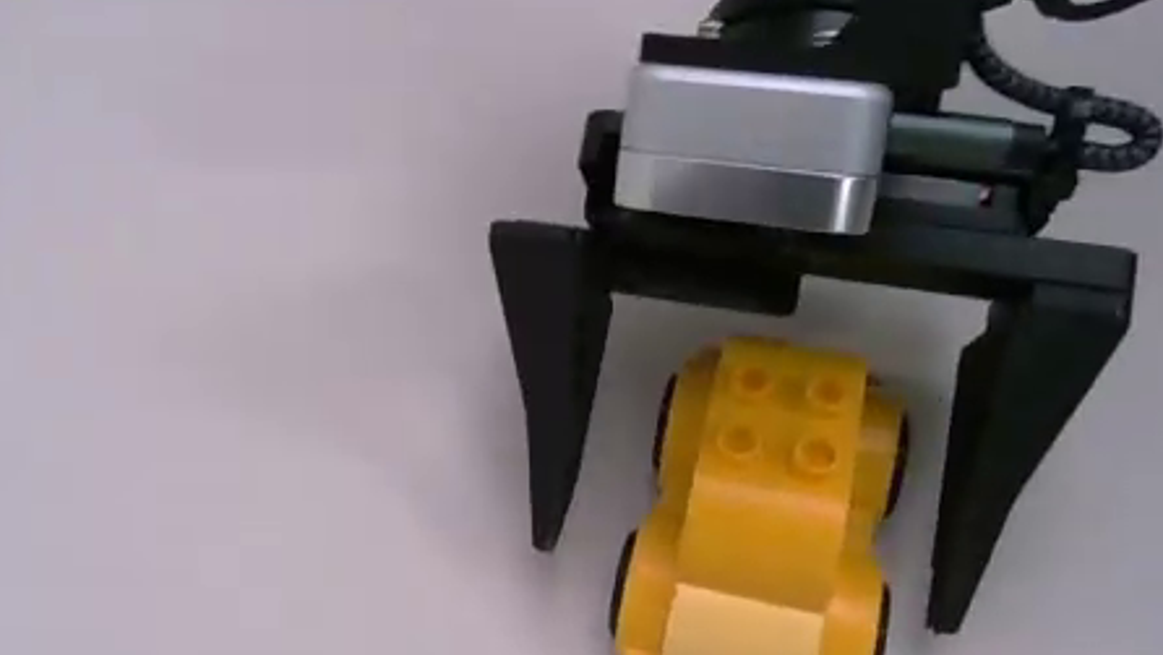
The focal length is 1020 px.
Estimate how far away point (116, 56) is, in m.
0.418
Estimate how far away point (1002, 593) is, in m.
0.248
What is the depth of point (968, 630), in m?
0.244
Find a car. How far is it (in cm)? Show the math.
Position in the image: (767, 533)
Opposite edges: (651, 510), (874, 552)
Apparent size = √((874 - 651)² + (552 - 510)²) = 227 px
Real size ≈ 4.9 cm
Depth = focal length · real size / apparent size = 1020 · 4.9 / 227 = 22.0 cm
